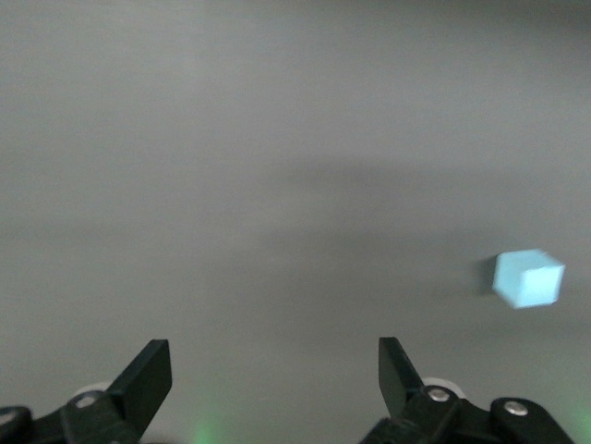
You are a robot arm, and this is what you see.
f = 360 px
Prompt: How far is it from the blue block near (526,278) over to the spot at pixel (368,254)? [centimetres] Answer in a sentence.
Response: The Euclidean distance from the blue block near (526,278) to the spot at pixel (368,254) measures 22.9 centimetres.

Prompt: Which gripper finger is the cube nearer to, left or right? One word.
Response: Right

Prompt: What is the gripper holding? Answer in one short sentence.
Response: The gripper isn't holding anything.

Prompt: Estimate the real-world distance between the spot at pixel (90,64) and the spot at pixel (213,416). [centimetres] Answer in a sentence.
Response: The direct distance between the spot at pixel (90,64) and the spot at pixel (213,416) works out to 58.6 centimetres.

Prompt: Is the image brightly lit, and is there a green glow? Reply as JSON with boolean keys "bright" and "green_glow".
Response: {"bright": false, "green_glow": true}

